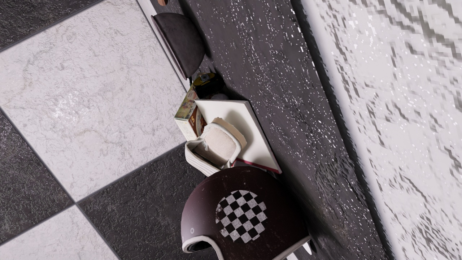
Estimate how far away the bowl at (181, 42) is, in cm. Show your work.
Edges: (158, 13), (191, 76)
Real span ≈ 14.6 cm
Span in the image = √((191 - 158)² + (76 - 13)²) = 71 px
Focal length ≈ 330 px
Distance = focal length · real span / span in the image = 330 · 14.6 / 71 = 67.9 cm
